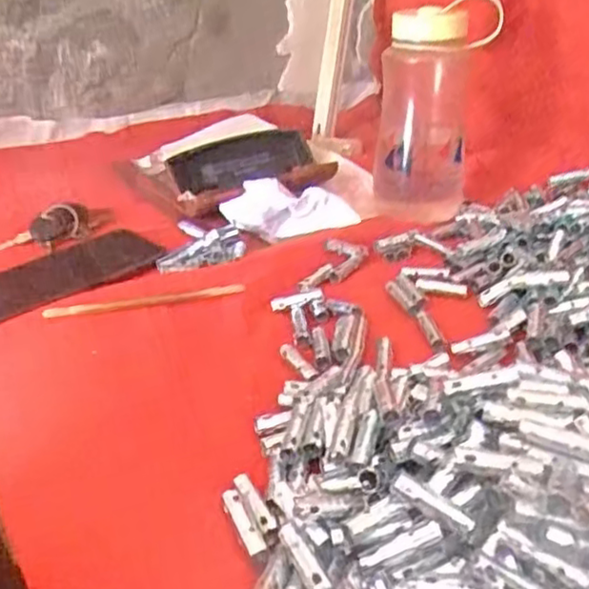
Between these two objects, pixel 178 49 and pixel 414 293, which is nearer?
pixel 414 293

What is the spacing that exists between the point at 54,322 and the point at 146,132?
0.394 meters

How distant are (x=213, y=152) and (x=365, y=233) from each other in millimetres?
205

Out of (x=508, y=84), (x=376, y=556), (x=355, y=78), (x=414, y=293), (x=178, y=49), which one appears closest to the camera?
(x=376, y=556)

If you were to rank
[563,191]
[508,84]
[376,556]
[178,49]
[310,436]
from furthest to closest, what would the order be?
[178,49] > [508,84] > [563,191] > [310,436] > [376,556]

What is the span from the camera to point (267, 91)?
34.85 inches

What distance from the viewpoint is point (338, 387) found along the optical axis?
416 millimetres

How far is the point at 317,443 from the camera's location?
36.5 centimetres

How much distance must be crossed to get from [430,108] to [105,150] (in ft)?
1.277

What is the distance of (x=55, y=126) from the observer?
2.428 feet

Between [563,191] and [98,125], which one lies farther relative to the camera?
[98,125]

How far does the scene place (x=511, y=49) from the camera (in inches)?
28.90

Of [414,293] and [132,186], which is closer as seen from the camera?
[414,293]

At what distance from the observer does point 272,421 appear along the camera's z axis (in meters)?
0.392

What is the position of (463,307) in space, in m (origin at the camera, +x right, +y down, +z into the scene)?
(0.129, 0.010, 0.511)

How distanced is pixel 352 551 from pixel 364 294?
26.4 centimetres

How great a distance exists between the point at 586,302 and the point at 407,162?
0.224 metres

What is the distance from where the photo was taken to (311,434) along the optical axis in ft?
1.211

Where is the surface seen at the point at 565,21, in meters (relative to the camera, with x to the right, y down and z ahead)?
(0.281, -0.284, 0.687)

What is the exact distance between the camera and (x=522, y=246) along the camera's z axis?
55.6 centimetres

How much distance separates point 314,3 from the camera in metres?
0.878

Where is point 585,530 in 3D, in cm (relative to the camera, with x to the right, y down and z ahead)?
(12.0, 9.7, 27.9)

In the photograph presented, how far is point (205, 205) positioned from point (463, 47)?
0.948ft
